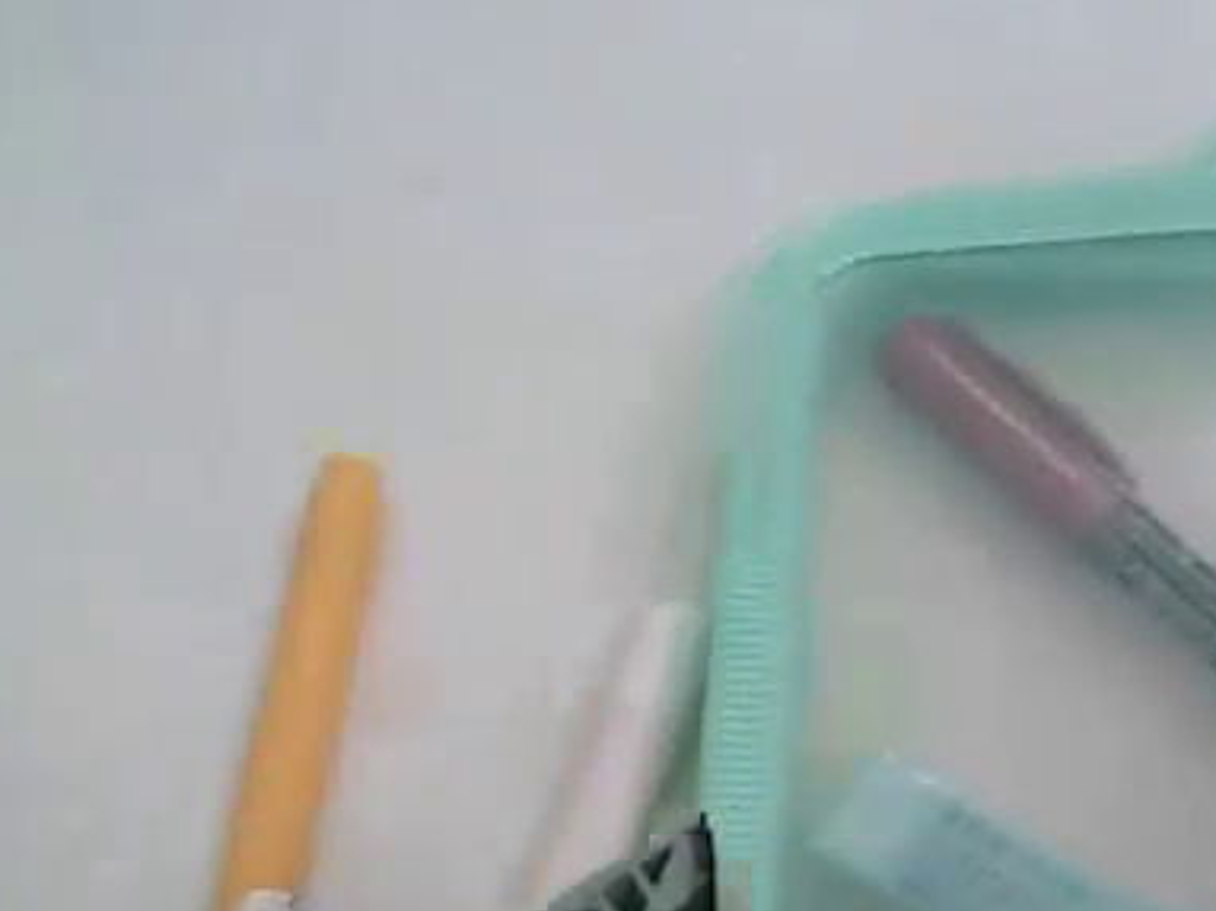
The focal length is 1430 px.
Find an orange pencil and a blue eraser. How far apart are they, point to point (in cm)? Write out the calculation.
Orange pencil: at (278, 797), depth ≈ 20.5 cm
Blue eraser: at (1010, 909), depth ≈ 19.4 cm
Difference in the image plane ≈ 10.3 cm
Depth difference = 20.5 − 19.4 = 1.1 cm
Total distance = √(difference in the image plane² + depth difference²) = √(10.3² + 1.1²) = 10.4 cm
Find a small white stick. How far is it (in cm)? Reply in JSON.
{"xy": [612, 750], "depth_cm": 20.8}
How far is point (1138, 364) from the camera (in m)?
0.214
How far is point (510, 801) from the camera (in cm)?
21.1
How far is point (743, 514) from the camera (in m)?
0.203
